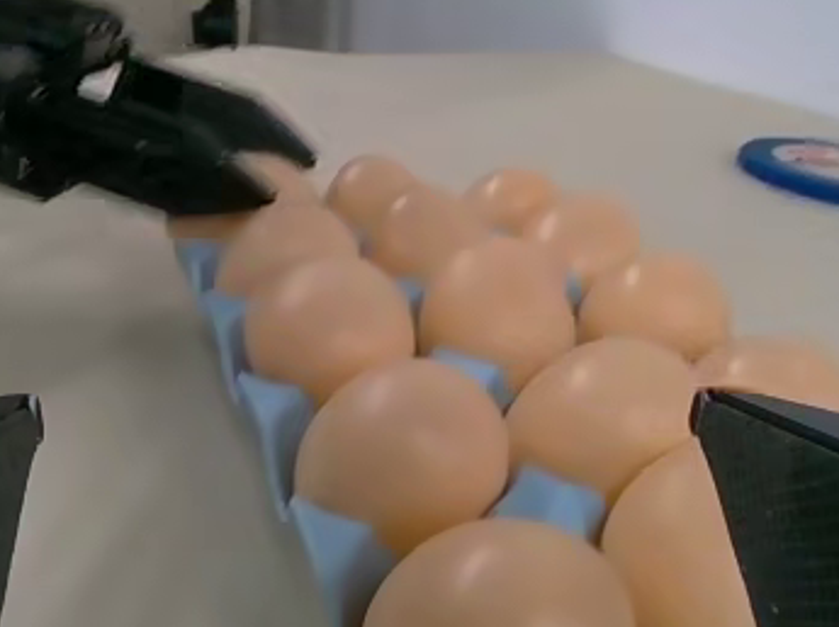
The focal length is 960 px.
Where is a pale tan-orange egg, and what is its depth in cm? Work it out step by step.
Location: (329, 319)
Opposite edges: (252, 364), (397, 289)
Apparent size = sqrt((397 - 252)^2 + (364 - 289)^2) = 163 px
Physical size ≈ 4.2 cm
Depth = focal length * physical size / apparent size = 960 * 4.2 / 163 = 24.7 cm
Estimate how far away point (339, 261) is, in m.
0.249
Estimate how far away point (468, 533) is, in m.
0.166
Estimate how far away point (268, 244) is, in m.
0.270
